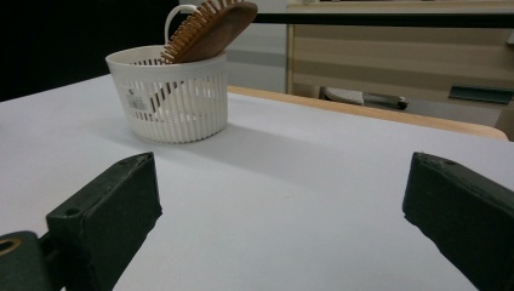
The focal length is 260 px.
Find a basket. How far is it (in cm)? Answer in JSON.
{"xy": [172, 93], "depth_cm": 30.2}
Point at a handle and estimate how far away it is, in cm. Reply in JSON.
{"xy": [169, 20], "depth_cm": 37.5}
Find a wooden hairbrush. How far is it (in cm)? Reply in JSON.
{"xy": [206, 33], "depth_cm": 26.1}
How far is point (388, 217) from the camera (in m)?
0.215
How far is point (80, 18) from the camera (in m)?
1.309
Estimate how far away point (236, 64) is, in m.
1.644
